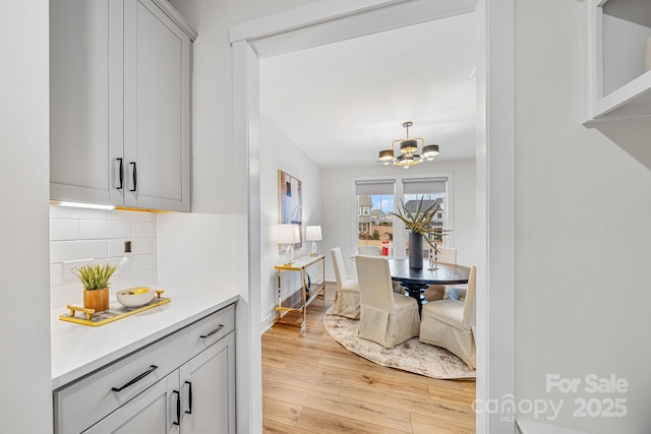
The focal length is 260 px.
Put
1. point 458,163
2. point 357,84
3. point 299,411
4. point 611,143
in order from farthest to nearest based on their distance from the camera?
point 458,163 > point 357,84 > point 299,411 > point 611,143

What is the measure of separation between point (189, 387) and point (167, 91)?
1330 millimetres

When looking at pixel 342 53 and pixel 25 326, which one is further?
pixel 342 53

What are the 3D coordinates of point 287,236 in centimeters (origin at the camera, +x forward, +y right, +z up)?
(333, -50, -25)

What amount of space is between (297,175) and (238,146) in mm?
2991

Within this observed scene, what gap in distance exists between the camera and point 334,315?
3488 mm

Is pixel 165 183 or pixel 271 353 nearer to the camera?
pixel 165 183

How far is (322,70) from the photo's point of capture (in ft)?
7.05

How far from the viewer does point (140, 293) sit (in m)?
1.08

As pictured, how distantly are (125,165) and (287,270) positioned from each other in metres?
2.70

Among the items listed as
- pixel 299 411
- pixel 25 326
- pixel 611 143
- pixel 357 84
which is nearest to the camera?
pixel 25 326

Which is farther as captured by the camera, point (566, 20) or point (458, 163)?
point (458, 163)

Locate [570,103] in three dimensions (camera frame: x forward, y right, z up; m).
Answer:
(0.90, 0.86, 0.40)

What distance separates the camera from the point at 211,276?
4.46ft

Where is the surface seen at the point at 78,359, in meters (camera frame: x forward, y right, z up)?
(0.68, -0.65, -0.38)

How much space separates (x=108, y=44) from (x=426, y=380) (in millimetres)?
2848

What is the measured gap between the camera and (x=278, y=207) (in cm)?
352

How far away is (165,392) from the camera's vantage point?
35.9 inches

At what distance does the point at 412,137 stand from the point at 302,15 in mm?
3028

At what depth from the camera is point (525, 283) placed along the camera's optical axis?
3.05 ft

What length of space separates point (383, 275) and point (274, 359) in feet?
4.32

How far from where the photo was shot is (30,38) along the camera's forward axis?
1.97ft

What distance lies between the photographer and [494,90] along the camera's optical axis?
3.12 feet
